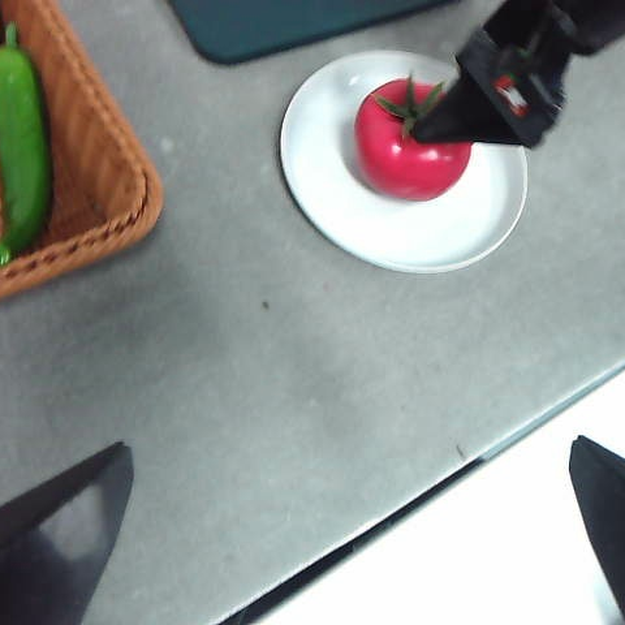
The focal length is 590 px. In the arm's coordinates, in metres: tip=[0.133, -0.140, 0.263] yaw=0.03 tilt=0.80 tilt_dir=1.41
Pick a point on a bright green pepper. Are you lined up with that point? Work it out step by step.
Bright green pepper: pixel (24, 155)
Where the gripper would land, going straight down: (276, 535)
Offset right in the picture ≈ -0.164 m
Offset up in the picture ≈ 0.208 m
Picture right, in the arm's axes = (cos(yaw), sin(yaw)) = (cos(0.03), sin(0.03)) = (1.000, 0.030)
Picture up, in the arm's axes = (-sin(yaw), cos(yaw)) = (-0.030, 1.000)
Move = offset right · picture right + offset up · picture up = -0.164 · (1.000, 0.030) + 0.208 · (-0.030, 1.000) = (-0.170, 0.203) m
Target = tip + move = (0.133, -0.140) + (-0.170, 0.203) = (-0.037, 0.063) m
Length of the move = √((-0.170)² + 0.203²) = 0.265 m
Lined up (within 0.02 m)? 0.265 ≥ 0.02, so no
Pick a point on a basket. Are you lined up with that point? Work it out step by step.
Basket: pixel (107, 185)
Where the gripper would land, going straight down: (276, 535)
Offset right in the picture ≈ -0.114 m
Offset up in the picture ≈ 0.193 m
Picture right, in the arm's axes = (cos(yaw), sin(yaw)) = (cos(0.03), sin(0.03)) = (1.000, 0.030)
Picture up, in the arm's axes = (-sin(yaw), cos(yaw)) = (-0.030, 1.000)
Move = offset right · picture right + offset up · picture up = -0.114 · (1.000, 0.030) + 0.193 · (-0.030, 1.000) = (-0.120, 0.190) m
Target = tip + move = (0.133, -0.140) + (-0.120, 0.190) = (0.013, 0.050) m
Length of the move = √((-0.120)² + 0.190²) = 0.225 m
Lined up (within 0.02 m)? 0.225 ≥ 0.02, so no
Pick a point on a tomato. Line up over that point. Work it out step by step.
Tomato: pixel (402, 168)
Where the gripper would land, going straight down: (276, 535)
Offset right in the picture ≈ 0.069 m
Offset up in the picture ≈ 0.228 m
Picture right, in the arm's axes = (cos(yaw), sin(yaw)) = (cos(0.03), sin(0.03)) = (1.000, 0.030)
Picture up, in the arm's axes = (-sin(yaw), cos(yaw)) = (-0.030, 1.000)
Move = offset right · picture right + offset up · picture up = 0.069 · (1.000, 0.030) + 0.228 · (-0.030, 1.000) = (0.062, 0.230) m
Target = tip + move = (0.133, -0.140) + (0.062, 0.230) = (0.195, 0.090) m
Length of the move = √(0.062² + 0.230²) = 0.238 m
Lined up before the move (within 0.02 m)? 0.238 ≥ 0.02, so no
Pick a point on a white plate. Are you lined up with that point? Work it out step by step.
White plate: pixel (445, 233)
Where the gripper would land, going straight down: (276, 535)
Offset right in the picture ≈ 0.112 m
Offset up in the picture ≈ 0.208 m
Picture right, in the arm's axes = (cos(yaw), sin(yaw)) = (cos(0.03), sin(0.03)) = (1.000, 0.030)
Picture up, in the arm's axes = (-sin(yaw), cos(yaw)) = (-0.030, 1.000)
Move = offset right · picture right + offset up · picture up = 0.112 · (1.000, 0.030) + 0.208 · (-0.030, 1.000) = (0.106, 0.211) m
Target = tip + move = (0.133, -0.140) + (0.106, 0.211) = (0.239, 0.071) m
Length of the move = √(0.106² + 0.211²) = 0.236 m
Lined up (within 0.02 m)? 0.236 ≥ 0.02, so no
